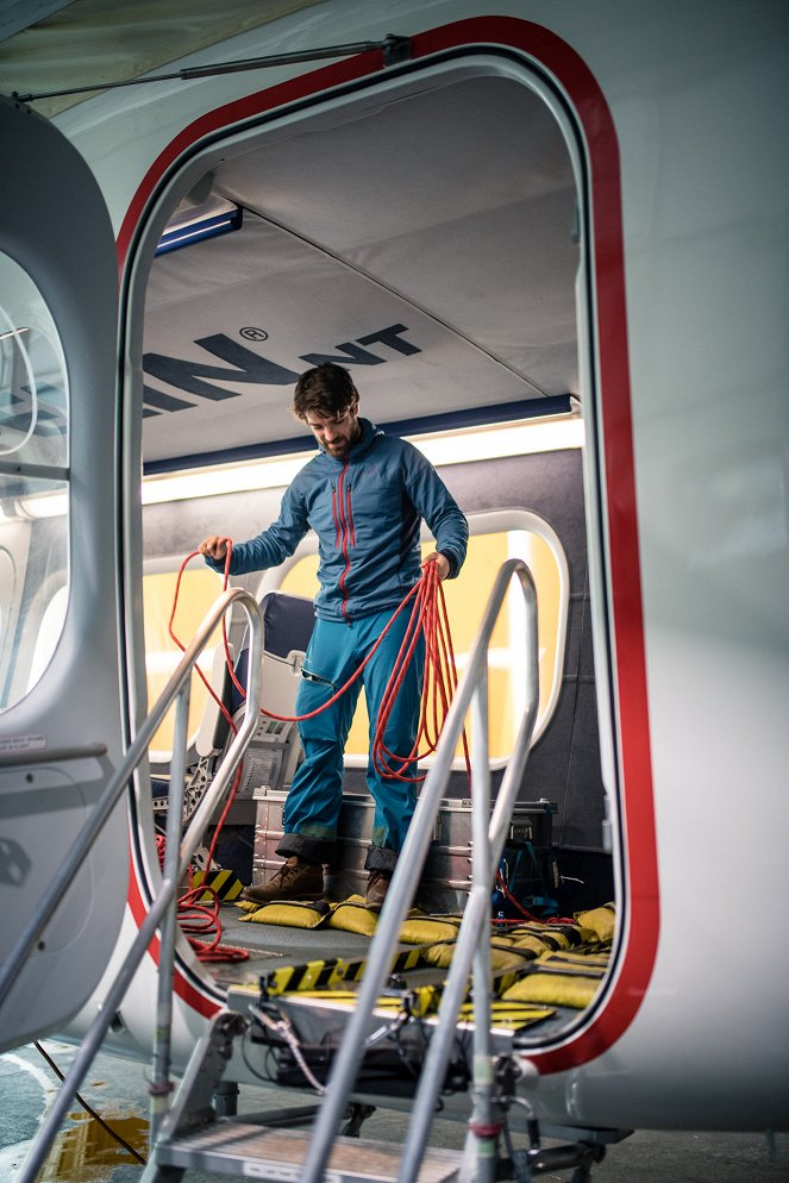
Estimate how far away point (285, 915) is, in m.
3.826
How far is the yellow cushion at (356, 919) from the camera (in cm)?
369.9
